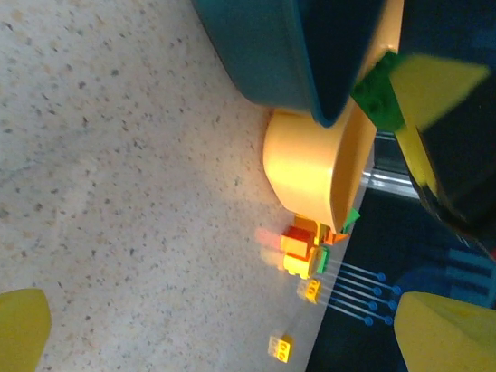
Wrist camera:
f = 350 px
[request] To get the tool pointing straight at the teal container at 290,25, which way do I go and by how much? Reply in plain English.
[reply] Shift 1.2 inches to the right and 2.5 inches up.
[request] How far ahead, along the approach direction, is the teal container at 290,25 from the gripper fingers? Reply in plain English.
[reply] 4.2 inches along the approach axis.
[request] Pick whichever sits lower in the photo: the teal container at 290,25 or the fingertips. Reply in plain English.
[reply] In the photo, the fingertips appear lower than the teal container at 290,25.
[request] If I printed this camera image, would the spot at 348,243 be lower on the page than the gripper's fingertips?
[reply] No.
